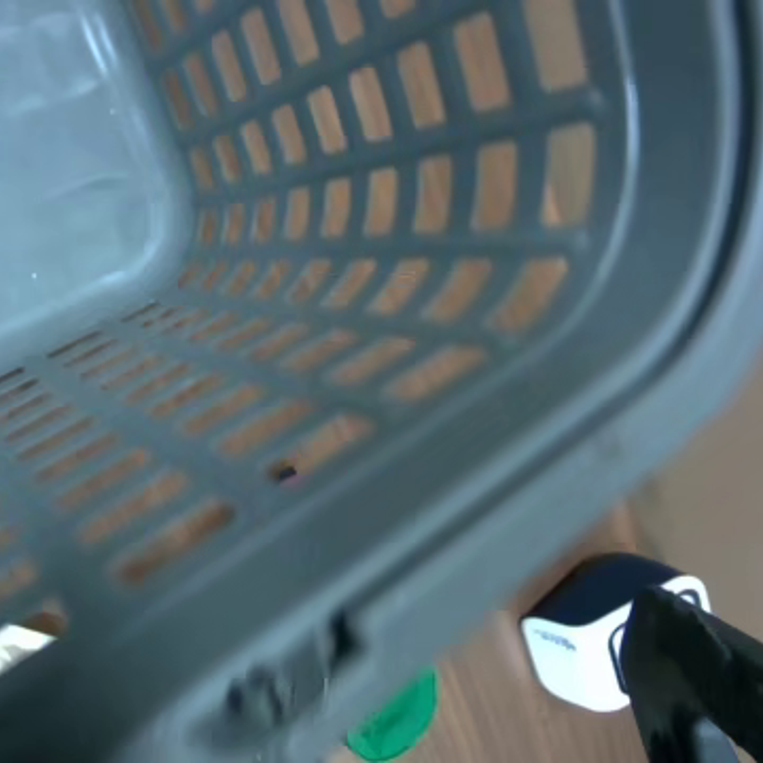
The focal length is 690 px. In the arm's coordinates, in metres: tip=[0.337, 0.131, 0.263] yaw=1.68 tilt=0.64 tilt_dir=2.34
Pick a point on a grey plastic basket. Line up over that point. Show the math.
Grey plastic basket: at (71, 263)
Spot straight below the gripper: (213, 580)
Error right in the image ≈ 0.034 m (as if seen from straight overhead; perspective puts the point's pixel left of the landing spot)
Error up in the image ≈ 0.070 m
Image right, in the arm's axes = (cos(yaw), sin(yaw)) = (cos(1.68), sin(1.68)) = (-0.109, 0.994)
Image up, in the arm's axes = (-sin(yaw), cos(yaw)) = (-0.994, -0.109)
Move = error right · image right + error up · image up = 0.034 · (-0.109, 0.994) + 0.070 · (-0.994, -0.109) = (-0.073, 0.026) m
New position = tip + move = (0.337, 0.131) + (-0.073, 0.026) = (0.264, 0.157) m
Distance to move = √((-0.073)² + 0.026²) = 0.077 m
Lined up before the move (within 0.02 m)? 0.077 ≥ 0.02, so no
